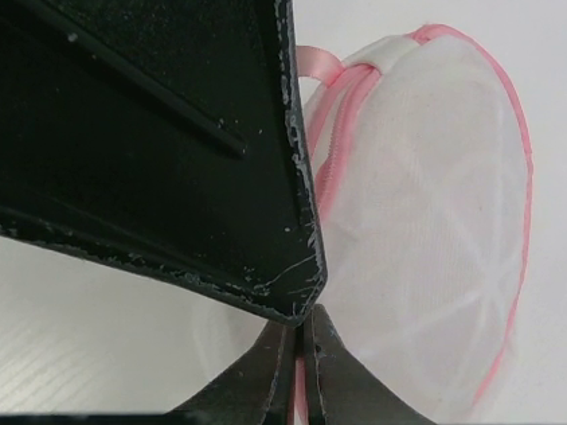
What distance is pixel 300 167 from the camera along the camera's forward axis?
9.2cm

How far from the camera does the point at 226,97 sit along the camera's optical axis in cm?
8.1

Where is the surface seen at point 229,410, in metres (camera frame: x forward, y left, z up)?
(0.077, 0.008, -0.030)

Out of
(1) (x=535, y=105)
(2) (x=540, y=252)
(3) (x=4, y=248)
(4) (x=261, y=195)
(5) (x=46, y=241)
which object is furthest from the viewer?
(1) (x=535, y=105)

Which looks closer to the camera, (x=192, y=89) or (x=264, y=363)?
(x=192, y=89)

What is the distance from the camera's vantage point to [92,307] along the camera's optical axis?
242 millimetres

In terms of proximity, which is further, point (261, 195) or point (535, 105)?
point (535, 105)

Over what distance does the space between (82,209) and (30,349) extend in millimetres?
184

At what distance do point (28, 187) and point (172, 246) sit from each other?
2.3cm

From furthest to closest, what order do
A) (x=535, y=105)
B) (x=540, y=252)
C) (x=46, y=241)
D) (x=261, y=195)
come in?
(x=535, y=105), (x=540, y=252), (x=261, y=195), (x=46, y=241)

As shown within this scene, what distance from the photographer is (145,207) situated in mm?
80

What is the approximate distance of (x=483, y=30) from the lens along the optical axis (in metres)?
0.376

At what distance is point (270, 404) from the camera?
3.15 inches

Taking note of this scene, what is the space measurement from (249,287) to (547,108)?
35.3cm

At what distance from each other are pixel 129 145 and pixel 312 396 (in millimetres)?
50

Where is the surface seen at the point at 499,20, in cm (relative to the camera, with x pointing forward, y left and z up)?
(38.4, -15.8, 14.1)

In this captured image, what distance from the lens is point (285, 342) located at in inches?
4.42

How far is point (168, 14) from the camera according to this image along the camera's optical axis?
0.072 m

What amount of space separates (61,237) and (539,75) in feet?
1.289

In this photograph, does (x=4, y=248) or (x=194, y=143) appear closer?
(x=194, y=143)

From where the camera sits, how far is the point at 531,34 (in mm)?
391

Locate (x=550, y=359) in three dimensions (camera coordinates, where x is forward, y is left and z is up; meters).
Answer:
(0.308, -0.164, -0.090)

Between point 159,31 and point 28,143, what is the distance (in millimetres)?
22
